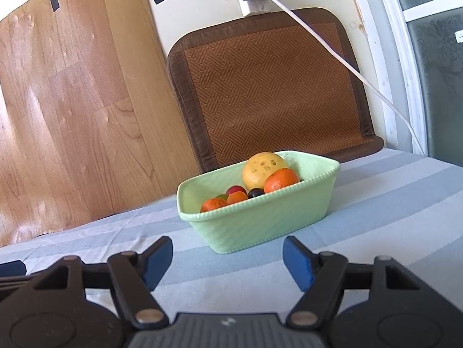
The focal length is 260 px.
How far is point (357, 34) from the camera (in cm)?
46.7
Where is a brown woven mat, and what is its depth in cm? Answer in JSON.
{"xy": [275, 91], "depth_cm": 47.8}
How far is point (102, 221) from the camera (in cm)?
50.7
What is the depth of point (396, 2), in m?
0.33
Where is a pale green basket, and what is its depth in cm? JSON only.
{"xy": [261, 224], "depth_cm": 24.0}
